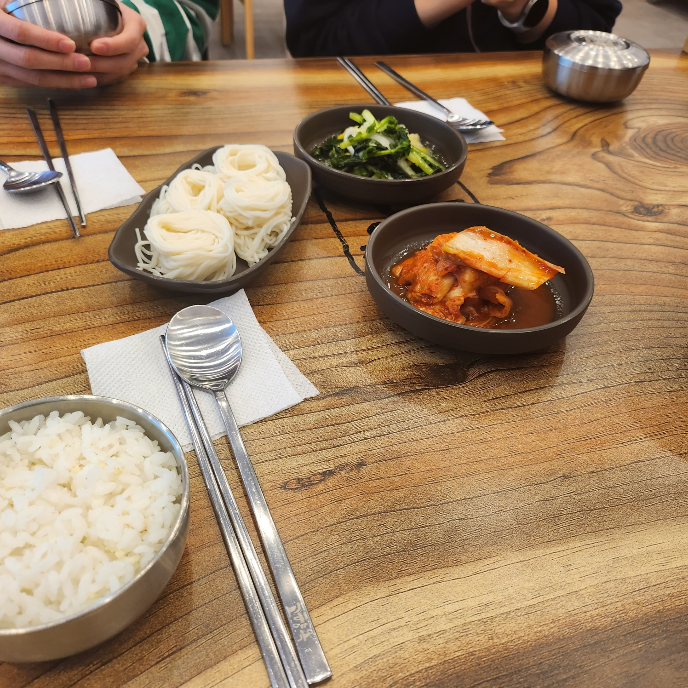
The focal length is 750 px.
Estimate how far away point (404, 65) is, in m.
0.788
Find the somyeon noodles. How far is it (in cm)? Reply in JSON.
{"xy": [216, 216], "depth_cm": 49.9}
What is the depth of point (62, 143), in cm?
59.7
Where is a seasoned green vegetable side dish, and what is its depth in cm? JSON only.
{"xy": [378, 150], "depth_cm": 58.9}
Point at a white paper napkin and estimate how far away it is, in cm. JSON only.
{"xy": [159, 392], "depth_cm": 43.5}
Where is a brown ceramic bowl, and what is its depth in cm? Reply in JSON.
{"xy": [460, 219], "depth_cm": 53.5}
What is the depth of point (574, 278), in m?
0.495
